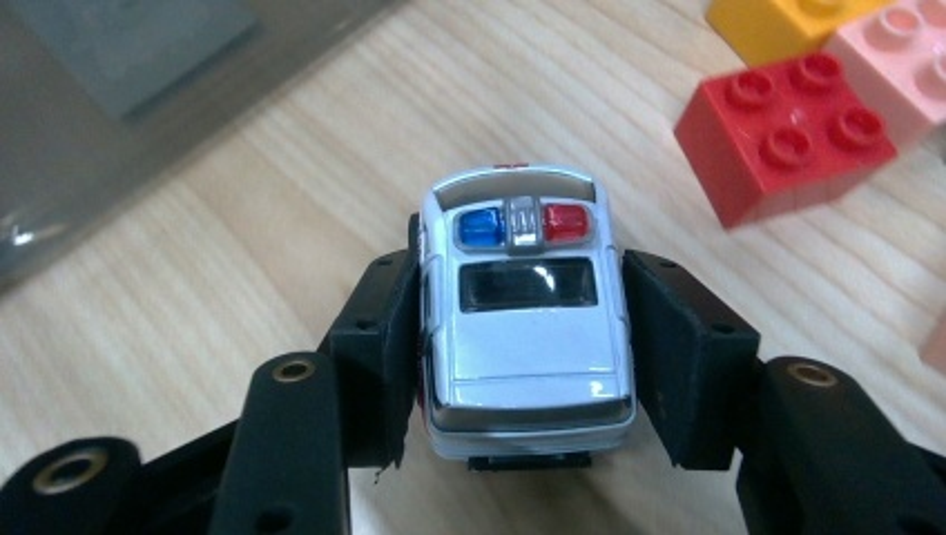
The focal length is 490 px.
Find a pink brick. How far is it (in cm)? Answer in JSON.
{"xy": [889, 47], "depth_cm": 11.2}
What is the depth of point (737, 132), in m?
0.107
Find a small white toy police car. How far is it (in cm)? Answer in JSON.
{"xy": [527, 364], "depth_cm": 7.2}
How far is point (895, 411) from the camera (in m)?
0.102
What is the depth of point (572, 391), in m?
0.071
